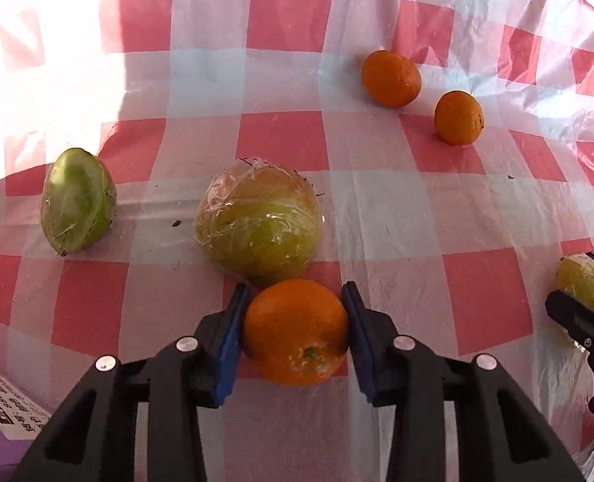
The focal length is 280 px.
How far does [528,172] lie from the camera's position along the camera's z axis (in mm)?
166

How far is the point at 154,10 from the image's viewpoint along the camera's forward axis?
4.78 inches

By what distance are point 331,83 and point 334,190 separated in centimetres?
9.6

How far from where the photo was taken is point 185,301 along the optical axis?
0.425 feet

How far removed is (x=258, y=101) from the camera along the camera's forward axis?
185 mm

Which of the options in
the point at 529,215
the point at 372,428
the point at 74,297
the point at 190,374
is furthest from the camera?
the point at 529,215

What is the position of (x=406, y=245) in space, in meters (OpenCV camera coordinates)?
(0.058, 0.003, 0.141)

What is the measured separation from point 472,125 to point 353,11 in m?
0.114

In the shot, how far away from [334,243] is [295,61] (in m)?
0.138

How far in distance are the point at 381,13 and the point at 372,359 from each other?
0.213m

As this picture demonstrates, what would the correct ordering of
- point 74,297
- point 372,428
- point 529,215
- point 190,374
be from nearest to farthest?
1. point 190,374
2. point 372,428
3. point 74,297
4. point 529,215

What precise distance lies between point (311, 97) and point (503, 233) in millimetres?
163

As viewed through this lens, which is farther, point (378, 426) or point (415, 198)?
point (415, 198)

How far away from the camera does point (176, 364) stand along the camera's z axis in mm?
69

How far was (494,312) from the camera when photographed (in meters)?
0.124

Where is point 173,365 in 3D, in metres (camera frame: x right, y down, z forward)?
(-0.035, 0.036, 0.069)

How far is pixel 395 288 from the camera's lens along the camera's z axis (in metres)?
0.132

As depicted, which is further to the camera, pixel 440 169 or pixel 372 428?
pixel 440 169

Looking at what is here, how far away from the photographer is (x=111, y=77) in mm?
150

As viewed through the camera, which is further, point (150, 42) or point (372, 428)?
point (150, 42)

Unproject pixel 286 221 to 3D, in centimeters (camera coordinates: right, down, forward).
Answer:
(-0.5, -0.8, 11.7)

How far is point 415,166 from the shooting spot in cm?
16.4

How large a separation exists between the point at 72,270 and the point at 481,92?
1.143ft
